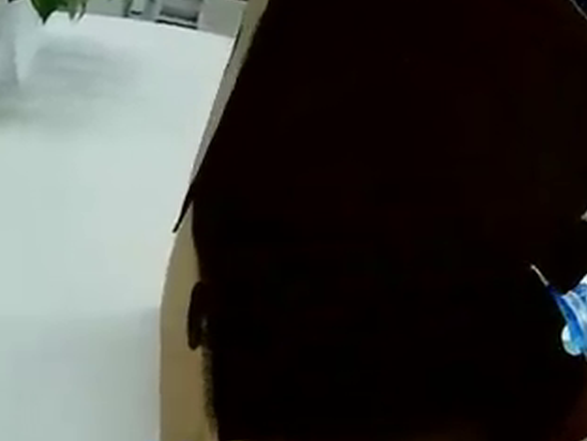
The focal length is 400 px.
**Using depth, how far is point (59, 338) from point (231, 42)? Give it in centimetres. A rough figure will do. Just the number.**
91

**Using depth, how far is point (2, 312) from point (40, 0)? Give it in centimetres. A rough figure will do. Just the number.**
30

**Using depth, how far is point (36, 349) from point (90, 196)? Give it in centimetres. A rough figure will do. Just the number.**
15

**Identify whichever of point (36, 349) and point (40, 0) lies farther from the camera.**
point (40, 0)

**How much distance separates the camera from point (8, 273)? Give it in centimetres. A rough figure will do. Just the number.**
20

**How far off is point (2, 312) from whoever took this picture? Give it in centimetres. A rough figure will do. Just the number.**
18

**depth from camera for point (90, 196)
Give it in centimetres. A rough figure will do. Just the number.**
29

